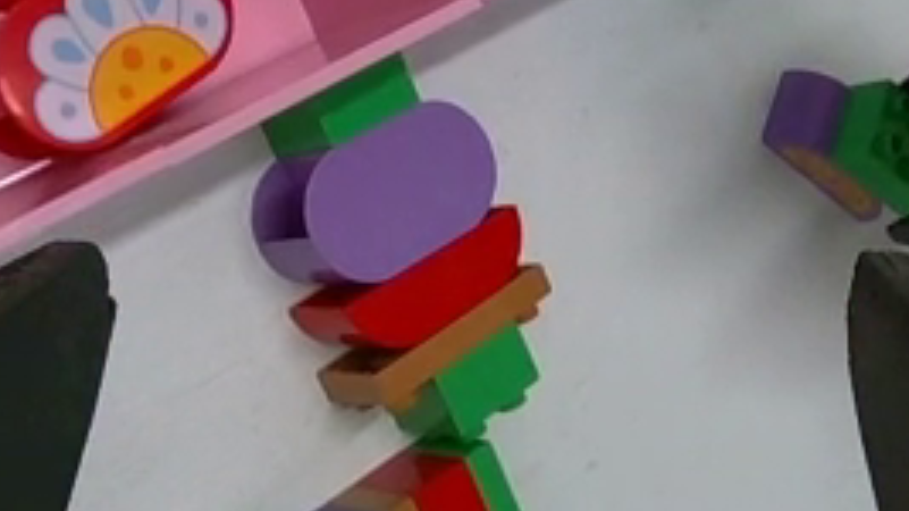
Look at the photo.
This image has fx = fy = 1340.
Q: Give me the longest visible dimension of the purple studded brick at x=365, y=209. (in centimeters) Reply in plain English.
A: Judging from the image, the purple studded brick at x=365, y=209 is about 6.9 centimeters long.
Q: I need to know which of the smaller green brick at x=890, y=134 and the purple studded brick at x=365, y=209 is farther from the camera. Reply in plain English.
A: In terms of distance to the camera, between the smaller green brick at x=890, y=134 and the purple studded brick at x=365, y=209 the larger belongs to the smaller green brick.
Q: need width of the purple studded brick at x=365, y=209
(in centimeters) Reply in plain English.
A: The span of the purple studded brick at x=365, y=209 from edge to edge is 3.7 centimeters.
